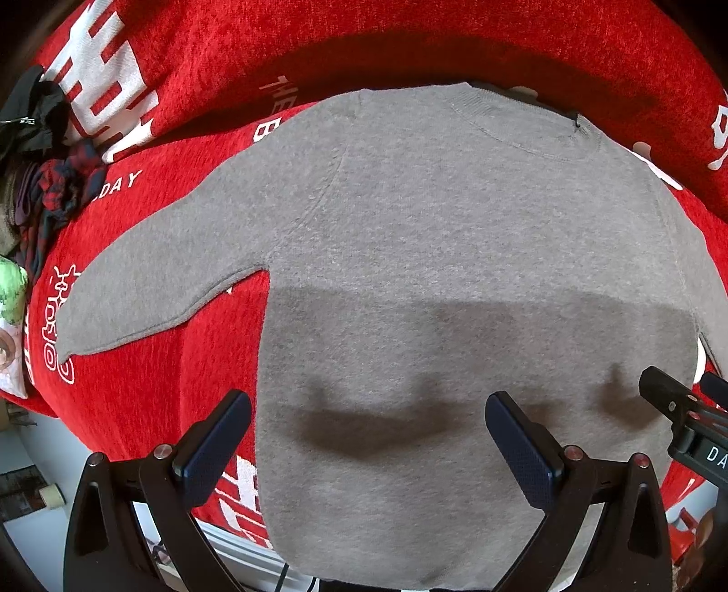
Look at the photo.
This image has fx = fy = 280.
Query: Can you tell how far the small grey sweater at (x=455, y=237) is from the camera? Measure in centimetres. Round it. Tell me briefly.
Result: 18 centimeters from the camera.
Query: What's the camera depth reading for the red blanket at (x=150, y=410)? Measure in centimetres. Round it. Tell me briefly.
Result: Roughly 22 centimeters.
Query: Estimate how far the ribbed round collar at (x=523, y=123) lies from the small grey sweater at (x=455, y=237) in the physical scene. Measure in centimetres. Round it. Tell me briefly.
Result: 16 centimeters
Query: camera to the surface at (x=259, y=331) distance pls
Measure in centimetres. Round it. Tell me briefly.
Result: About 20 centimeters from the camera.
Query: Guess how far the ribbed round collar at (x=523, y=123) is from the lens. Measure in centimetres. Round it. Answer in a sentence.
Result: It's roughly 19 centimeters from the lens.
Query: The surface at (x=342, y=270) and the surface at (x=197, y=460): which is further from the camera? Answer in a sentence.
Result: The surface at (x=342, y=270) lies farther out.
